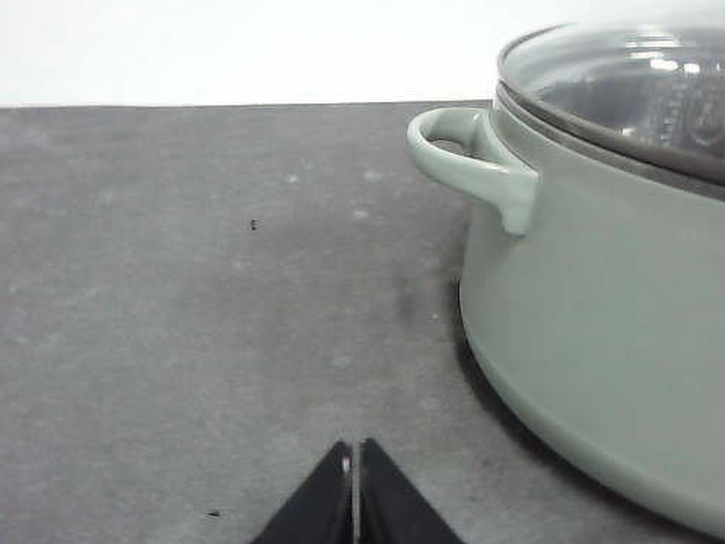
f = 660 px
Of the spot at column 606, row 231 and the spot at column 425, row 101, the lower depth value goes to the spot at column 606, row 231.
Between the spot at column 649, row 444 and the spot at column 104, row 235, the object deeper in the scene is the spot at column 104, row 235.
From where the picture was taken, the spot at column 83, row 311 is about 37 cm away.
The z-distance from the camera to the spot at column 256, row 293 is 39 cm.
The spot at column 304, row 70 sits 71 cm from the camera.
